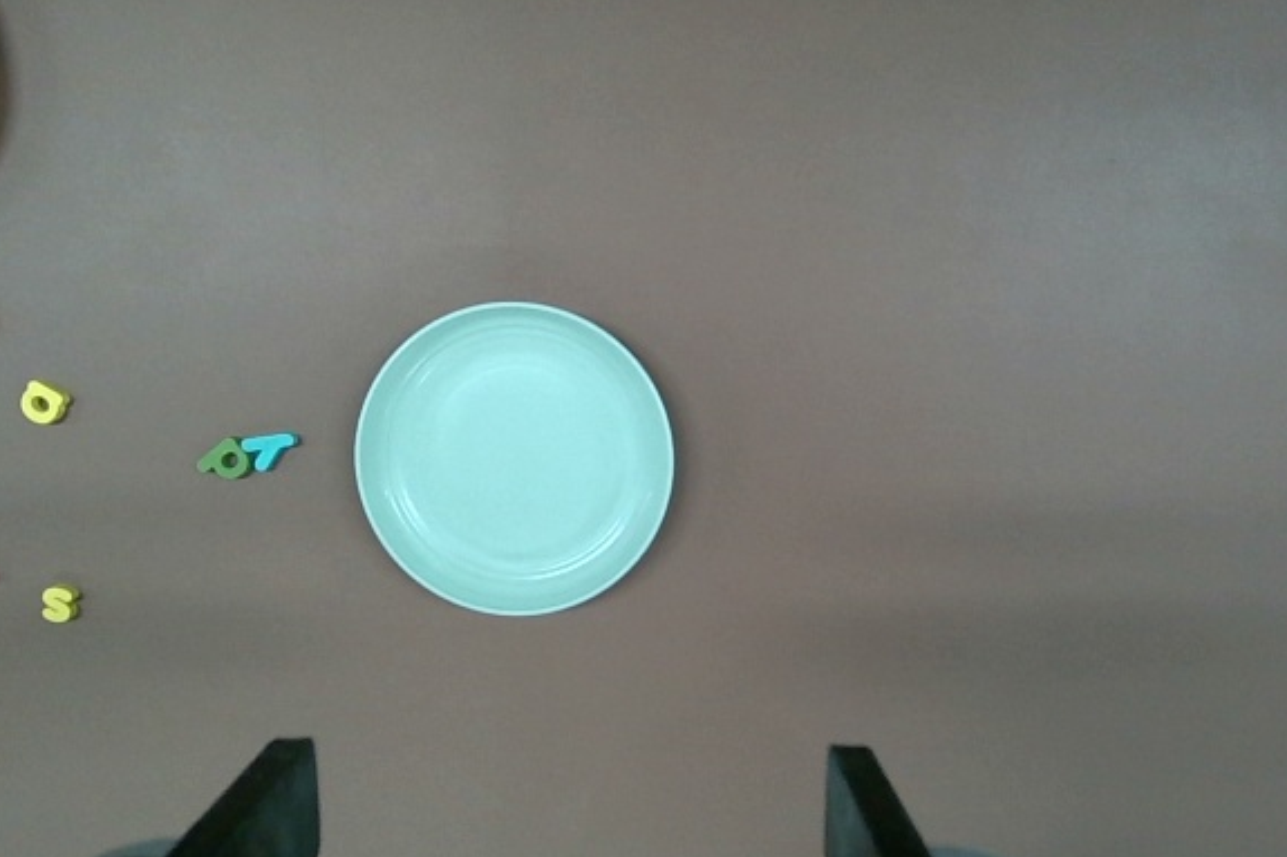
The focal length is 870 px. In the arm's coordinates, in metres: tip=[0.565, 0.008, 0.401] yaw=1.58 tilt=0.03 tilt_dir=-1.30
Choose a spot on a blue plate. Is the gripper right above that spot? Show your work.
Blue plate: at (513, 457)
Spot straight below the gripper: (629, 467)
Offset right in the image ≈ -0.075 m
Offset up in the image ≈ 0.007 m
Image right, in the arm's axes = (cos(yaw), sin(yaw)) = (cos(1.58), sin(1.58)) = (-0.009, 1.000)
Image up, in the arm's axes = (-sin(yaw), cos(yaw)) = (-1.000, -0.009)
Move = offset right × image right + offset up × image up = -0.075 × (-0.009, 1.000) + 0.007 × (-1.000, -0.009) = (-0.006, -0.075) m
Target = tip + move = (0.565, 0.008) + (-0.006, -0.075) = (0.559, -0.067) m
Distance to move = √((-0.006)² + (-0.075)²) = 0.075 m
Lined up (within 0.02 m)? 0.075 ≥ 0.02, so no
